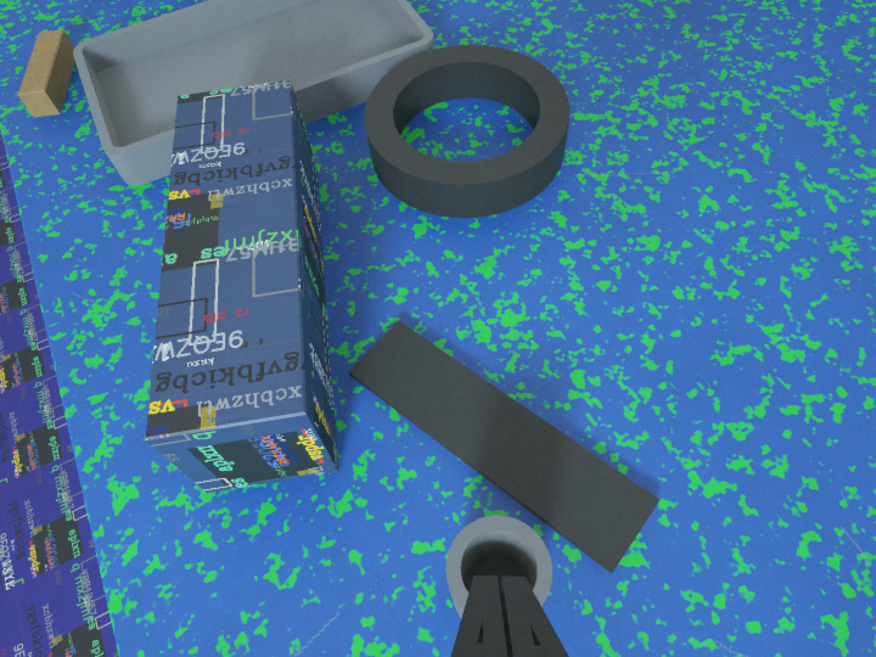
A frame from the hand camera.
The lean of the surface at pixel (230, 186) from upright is 90 deg.
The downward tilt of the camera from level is 58 deg.
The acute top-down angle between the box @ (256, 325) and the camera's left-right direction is 81 deg.
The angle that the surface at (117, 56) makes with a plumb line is 1 deg.
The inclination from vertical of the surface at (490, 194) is 0 deg.
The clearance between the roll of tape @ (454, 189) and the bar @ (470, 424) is 3 inches.
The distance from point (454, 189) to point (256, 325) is 5 inches.
